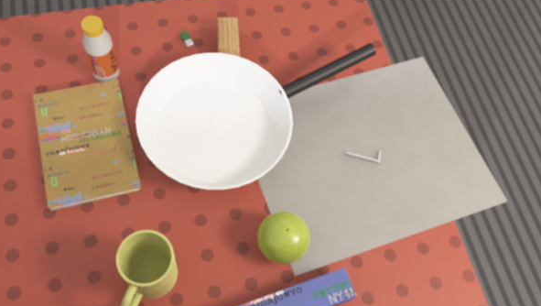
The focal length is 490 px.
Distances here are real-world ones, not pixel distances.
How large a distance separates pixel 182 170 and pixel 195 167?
0.068 feet

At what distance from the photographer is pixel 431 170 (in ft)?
2.67

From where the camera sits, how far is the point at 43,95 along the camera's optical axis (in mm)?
773

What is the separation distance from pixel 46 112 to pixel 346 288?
1.729 ft

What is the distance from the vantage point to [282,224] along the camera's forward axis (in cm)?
67.1

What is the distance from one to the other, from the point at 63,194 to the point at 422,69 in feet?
2.11

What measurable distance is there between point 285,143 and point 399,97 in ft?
0.80

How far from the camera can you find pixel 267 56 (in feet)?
2.87

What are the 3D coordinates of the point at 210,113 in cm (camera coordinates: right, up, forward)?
(-9.9, 6.5, 80.5)

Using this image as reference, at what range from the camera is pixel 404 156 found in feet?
2.69

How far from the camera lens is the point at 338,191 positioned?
2.550 ft

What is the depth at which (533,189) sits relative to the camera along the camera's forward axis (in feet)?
6.14

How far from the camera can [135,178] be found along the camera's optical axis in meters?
0.73

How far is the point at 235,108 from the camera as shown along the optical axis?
0.81 m

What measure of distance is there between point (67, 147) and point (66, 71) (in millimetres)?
150

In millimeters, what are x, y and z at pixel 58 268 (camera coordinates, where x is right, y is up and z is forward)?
(-298, -163, 673)

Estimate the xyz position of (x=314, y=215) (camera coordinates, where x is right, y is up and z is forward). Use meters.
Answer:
(0.067, -0.096, 0.755)
